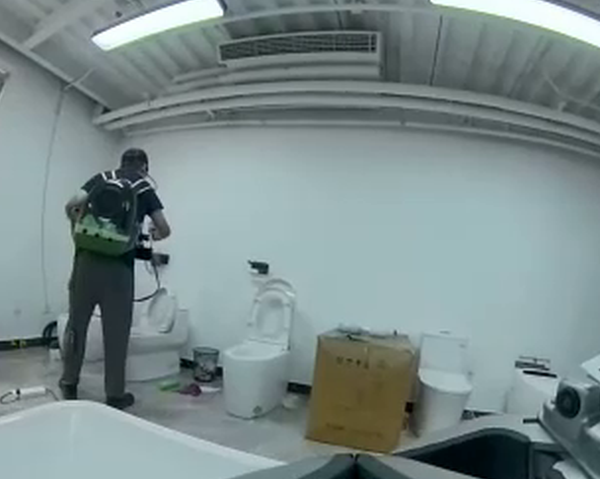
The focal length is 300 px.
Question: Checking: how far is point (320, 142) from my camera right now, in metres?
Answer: 2.80

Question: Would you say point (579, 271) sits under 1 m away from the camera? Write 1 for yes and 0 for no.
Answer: 0

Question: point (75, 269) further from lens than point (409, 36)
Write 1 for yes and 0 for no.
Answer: 0

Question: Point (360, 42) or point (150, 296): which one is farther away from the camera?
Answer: point (150, 296)

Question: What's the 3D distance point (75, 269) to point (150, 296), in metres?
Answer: 0.92

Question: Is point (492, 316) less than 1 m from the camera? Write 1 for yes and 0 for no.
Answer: 0

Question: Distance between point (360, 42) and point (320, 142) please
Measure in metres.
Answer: 0.96

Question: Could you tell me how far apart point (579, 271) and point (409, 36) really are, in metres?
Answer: 2.42

